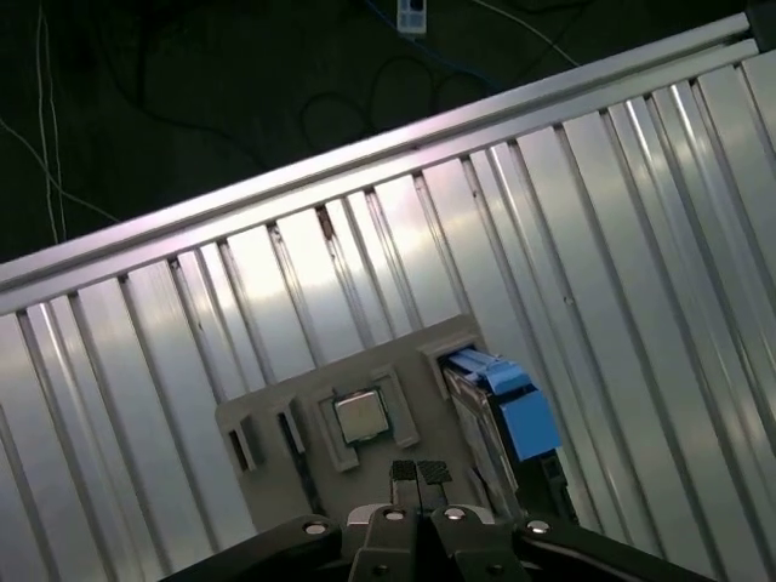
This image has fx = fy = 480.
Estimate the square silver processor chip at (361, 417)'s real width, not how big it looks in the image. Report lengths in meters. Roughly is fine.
0.03 meters.
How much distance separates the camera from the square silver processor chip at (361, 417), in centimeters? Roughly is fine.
35 centimeters.
